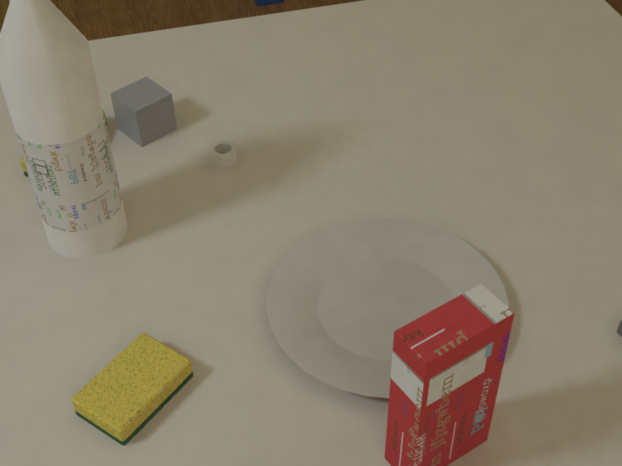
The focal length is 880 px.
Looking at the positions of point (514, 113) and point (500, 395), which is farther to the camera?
point (514, 113)

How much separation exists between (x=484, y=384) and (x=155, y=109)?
1.871ft

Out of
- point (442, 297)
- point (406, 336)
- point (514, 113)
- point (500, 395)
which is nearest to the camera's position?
point (406, 336)

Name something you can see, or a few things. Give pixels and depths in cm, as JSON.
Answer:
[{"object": "sponge", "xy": [132, 388], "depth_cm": 79.6}, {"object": "cube", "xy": [144, 111], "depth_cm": 106.9}, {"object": "box", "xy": [446, 380], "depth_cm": 66.2}, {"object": "plate", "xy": [367, 295], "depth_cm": 90.3}]

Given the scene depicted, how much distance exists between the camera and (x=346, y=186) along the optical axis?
40.81 inches

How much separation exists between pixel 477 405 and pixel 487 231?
0.30 m

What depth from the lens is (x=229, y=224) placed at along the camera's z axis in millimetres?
990

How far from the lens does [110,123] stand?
1135mm

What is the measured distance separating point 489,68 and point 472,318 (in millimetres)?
641

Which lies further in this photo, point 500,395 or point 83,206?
point 83,206

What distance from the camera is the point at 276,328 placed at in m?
0.86

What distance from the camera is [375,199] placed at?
1018 millimetres

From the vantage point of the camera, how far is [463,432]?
2.418ft

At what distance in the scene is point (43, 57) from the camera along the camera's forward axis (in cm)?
79.2

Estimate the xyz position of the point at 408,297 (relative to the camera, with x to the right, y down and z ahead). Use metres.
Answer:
(0.100, 0.066, 0.900)

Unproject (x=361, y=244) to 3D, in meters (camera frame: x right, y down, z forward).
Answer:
(0.055, 0.012, 0.950)

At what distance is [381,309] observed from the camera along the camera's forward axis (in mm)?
888

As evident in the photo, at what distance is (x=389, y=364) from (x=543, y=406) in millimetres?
146
